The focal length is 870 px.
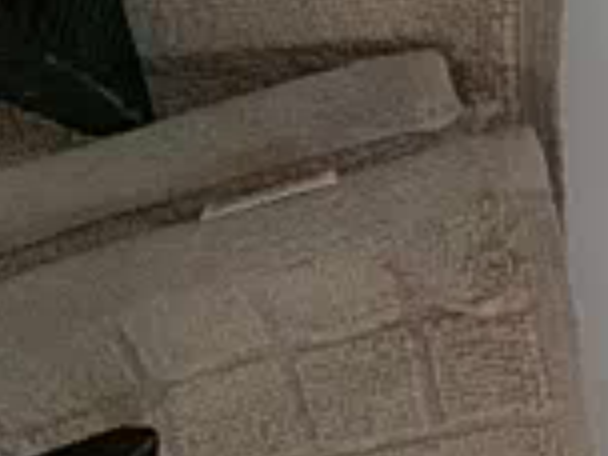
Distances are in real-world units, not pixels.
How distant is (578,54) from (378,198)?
64 millimetres

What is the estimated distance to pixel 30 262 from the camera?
18.7 centimetres

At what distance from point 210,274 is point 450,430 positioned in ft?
0.230

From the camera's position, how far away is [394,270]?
186mm

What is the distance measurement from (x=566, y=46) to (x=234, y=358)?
0.106 metres

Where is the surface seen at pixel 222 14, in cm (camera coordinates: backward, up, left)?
(-18.3, 4.3, 1.5)

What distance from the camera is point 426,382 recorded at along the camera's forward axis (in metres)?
0.201

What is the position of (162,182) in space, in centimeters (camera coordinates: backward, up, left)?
(-18.3, 0.9, 2.7)

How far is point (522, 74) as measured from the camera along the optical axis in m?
0.179

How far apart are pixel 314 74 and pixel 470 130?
0.115 ft

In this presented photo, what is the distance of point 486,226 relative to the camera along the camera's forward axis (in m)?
0.179

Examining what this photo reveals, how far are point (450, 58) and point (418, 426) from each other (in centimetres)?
8.8

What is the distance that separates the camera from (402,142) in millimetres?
180

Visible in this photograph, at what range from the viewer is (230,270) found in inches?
7.30

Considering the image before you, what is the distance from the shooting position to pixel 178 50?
0.189 metres

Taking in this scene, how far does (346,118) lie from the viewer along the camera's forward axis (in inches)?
7.06

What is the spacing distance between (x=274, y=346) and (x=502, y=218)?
59 mm

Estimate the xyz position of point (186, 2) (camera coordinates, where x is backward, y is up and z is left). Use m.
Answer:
(-0.183, 0.045, 0.022)
